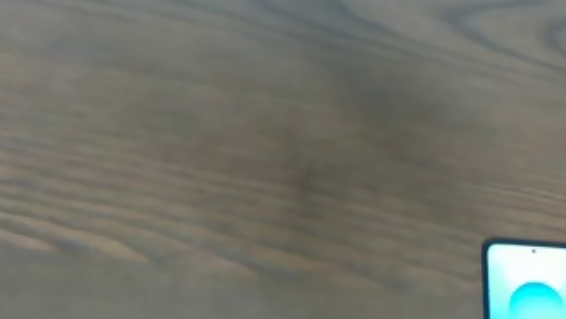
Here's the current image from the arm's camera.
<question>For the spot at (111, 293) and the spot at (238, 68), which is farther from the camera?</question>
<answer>spot at (238, 68)</answer>
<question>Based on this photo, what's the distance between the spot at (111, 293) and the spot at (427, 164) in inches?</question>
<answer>9.5</answer>
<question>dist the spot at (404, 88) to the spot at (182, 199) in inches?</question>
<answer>7.6</answer>
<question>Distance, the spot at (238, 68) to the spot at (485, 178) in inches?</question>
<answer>8.4</answer>
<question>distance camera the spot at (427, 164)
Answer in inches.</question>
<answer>16.7</answer>
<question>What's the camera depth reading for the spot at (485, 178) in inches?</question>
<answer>16.6</answer>
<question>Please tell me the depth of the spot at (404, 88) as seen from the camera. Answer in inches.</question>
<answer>17.8</answer>
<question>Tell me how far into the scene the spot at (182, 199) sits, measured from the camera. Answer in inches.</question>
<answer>16.2</answer>
